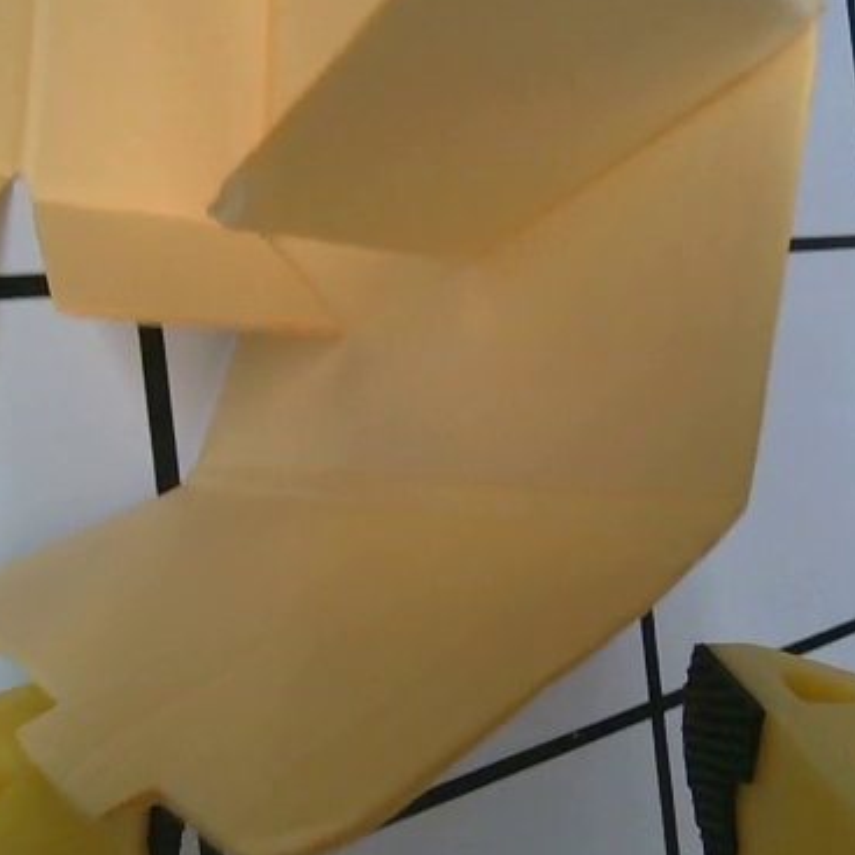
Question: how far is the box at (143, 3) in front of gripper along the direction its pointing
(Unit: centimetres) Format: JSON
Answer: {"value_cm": 9.2}

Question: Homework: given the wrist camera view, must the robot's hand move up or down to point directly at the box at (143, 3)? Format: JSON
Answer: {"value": "up"}

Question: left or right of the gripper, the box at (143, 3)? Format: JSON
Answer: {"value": "left"}

